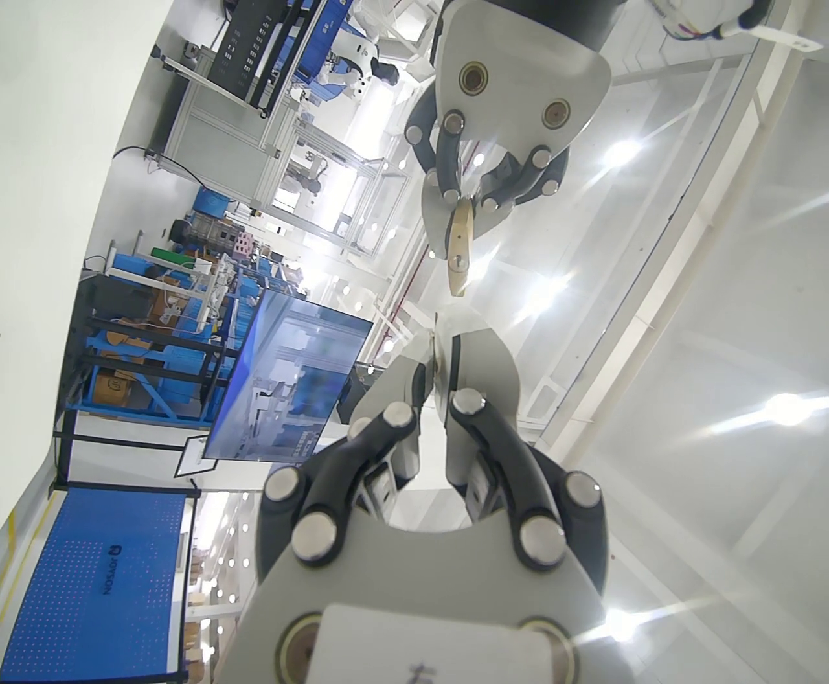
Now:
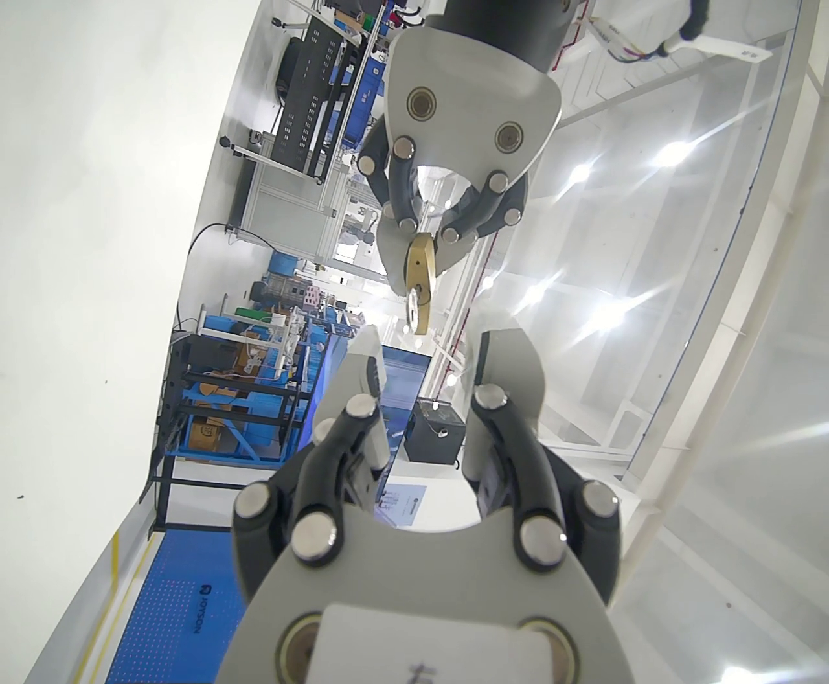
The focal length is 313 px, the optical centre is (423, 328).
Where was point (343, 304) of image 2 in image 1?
[279, 257]
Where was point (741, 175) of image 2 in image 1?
[676, 183]
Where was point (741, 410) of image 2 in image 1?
[639, 393]
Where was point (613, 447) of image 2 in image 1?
[530, 416]
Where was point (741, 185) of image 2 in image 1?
[674, 193]
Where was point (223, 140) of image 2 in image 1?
[154, 49]
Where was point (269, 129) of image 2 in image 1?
[209, 44]
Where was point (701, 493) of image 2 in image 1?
[596, 461]
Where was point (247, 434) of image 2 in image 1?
[162, 391]
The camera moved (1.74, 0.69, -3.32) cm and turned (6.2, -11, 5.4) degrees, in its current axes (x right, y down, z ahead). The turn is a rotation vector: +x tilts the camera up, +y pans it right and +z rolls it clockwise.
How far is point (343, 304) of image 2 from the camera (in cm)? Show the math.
In image 1: (279, 257)
Lens distortion: small
With the camera's turn undone = (279, 257) rotated by (-6.2, 11, -5.4) degrees = (344, 305)
Shift in x = 344 - 343 = 1 px, too small to triangulate
Depth by eye ≈ 499.8 cm
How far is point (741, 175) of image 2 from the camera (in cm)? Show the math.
In image 1: (676, 183)
Lens distortion: too large to triangulate
Depth by eye ≈ 253.1 cm
